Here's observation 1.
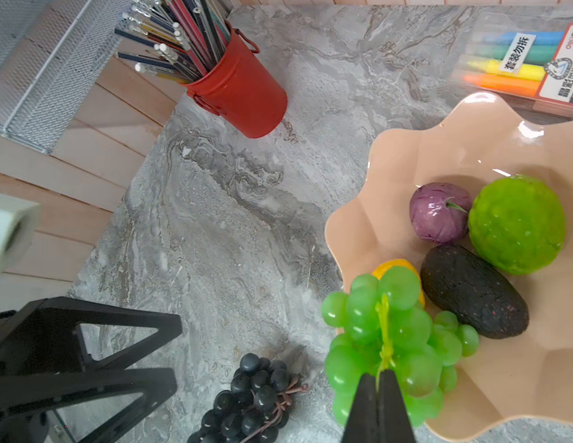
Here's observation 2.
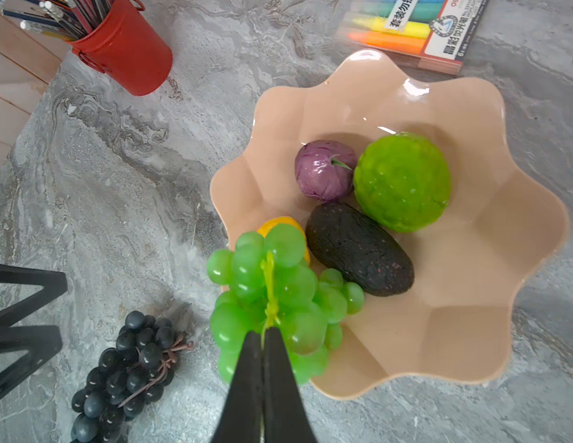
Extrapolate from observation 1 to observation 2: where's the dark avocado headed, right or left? Left
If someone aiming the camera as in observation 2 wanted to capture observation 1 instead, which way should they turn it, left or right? Left
